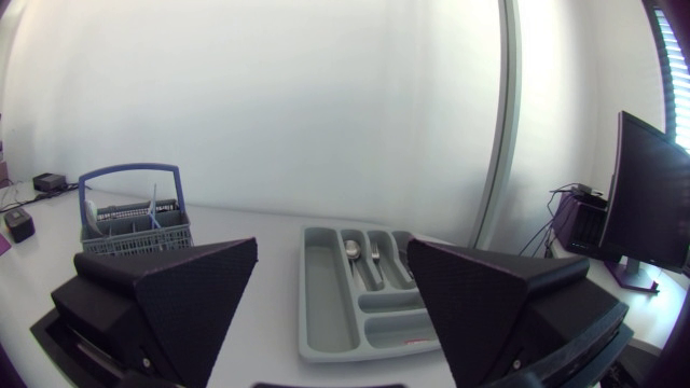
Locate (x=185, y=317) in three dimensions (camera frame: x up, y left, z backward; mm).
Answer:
(-37, 40, -50)

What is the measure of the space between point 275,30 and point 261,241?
62.7 cm

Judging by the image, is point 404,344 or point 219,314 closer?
point 219,314

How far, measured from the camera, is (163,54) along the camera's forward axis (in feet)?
1.986

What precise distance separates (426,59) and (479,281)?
844mm

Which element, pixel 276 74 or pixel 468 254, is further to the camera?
pixel 276 74

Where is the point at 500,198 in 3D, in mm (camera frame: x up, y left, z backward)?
(-49, -473, -585)

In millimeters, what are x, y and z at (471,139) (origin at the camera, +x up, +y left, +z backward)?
(158, -510, -808)

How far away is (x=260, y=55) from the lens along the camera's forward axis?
2.170 feet

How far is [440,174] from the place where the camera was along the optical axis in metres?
0.824

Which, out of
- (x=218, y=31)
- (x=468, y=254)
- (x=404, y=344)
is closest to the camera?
(x=468, y=254)

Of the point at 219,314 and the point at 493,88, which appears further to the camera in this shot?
the point at 493,88

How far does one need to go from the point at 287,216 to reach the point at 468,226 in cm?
71.9

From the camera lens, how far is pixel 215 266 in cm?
6.7

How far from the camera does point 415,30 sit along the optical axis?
690 millimetres

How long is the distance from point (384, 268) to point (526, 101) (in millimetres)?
964

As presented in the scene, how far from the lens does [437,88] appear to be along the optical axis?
0.749 meters

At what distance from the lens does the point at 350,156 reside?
77.2cm

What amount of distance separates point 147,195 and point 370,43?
945 millimetres

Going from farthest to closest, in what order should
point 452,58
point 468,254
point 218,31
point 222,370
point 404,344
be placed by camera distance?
point 452,58, point 218,31, point 404,344, point 222,370, point 468,254

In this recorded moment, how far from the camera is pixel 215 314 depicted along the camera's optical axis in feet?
0.208

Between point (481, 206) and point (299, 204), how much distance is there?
57.5cm

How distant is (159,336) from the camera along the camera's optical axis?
38 mm
